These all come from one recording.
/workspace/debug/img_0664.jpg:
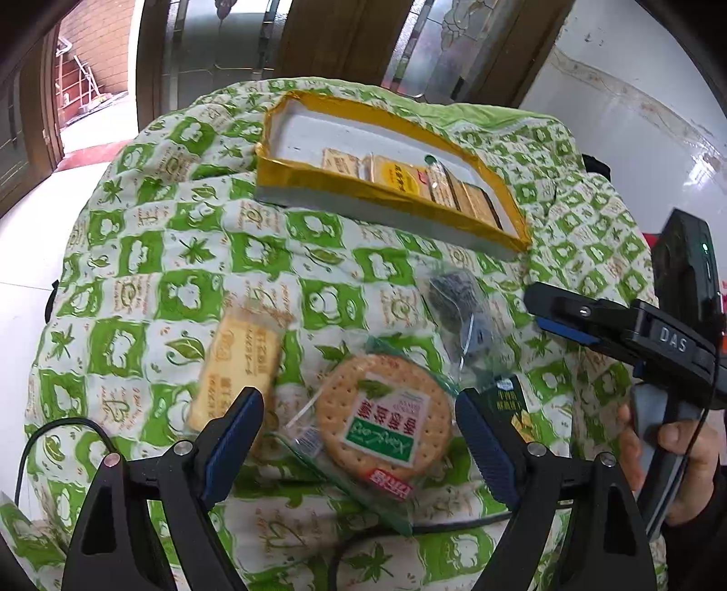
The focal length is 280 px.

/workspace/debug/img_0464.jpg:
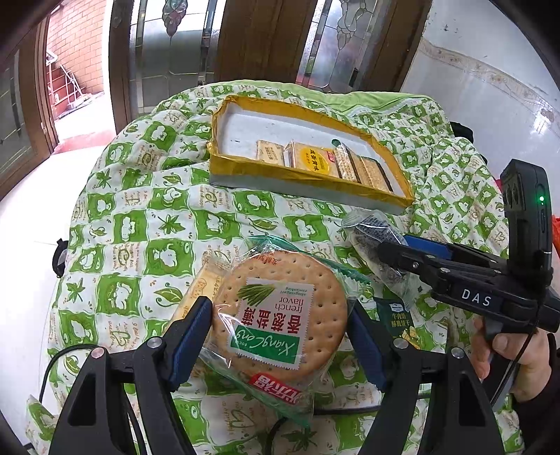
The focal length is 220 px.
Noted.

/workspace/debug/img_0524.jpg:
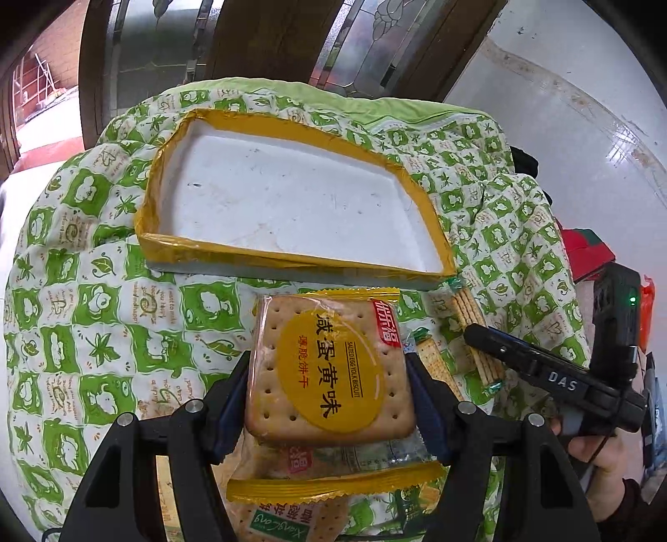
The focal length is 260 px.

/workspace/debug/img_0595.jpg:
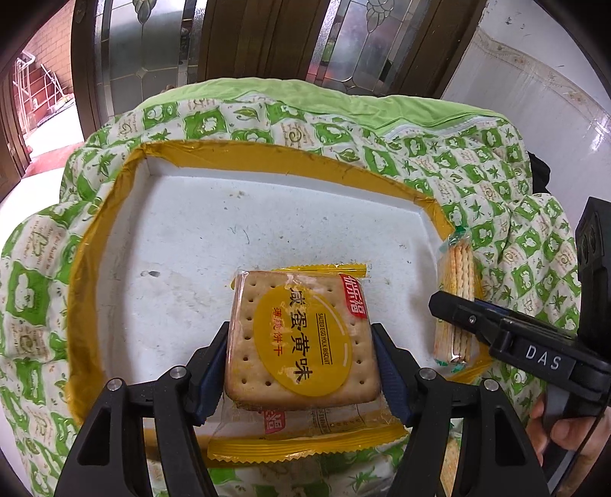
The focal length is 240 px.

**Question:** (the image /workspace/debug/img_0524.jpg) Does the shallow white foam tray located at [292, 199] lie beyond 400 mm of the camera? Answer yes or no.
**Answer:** no

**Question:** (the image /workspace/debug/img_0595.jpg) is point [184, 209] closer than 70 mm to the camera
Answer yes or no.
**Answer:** no

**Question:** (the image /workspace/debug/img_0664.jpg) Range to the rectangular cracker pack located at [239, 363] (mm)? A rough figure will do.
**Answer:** 133 mm

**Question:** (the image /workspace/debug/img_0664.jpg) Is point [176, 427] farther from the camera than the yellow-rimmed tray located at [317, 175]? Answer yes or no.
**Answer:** no

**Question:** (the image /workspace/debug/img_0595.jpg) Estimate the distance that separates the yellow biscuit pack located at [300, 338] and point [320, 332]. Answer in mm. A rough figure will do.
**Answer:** 10 mm

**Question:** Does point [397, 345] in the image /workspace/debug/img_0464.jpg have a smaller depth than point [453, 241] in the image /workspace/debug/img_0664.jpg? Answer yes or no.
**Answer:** yes

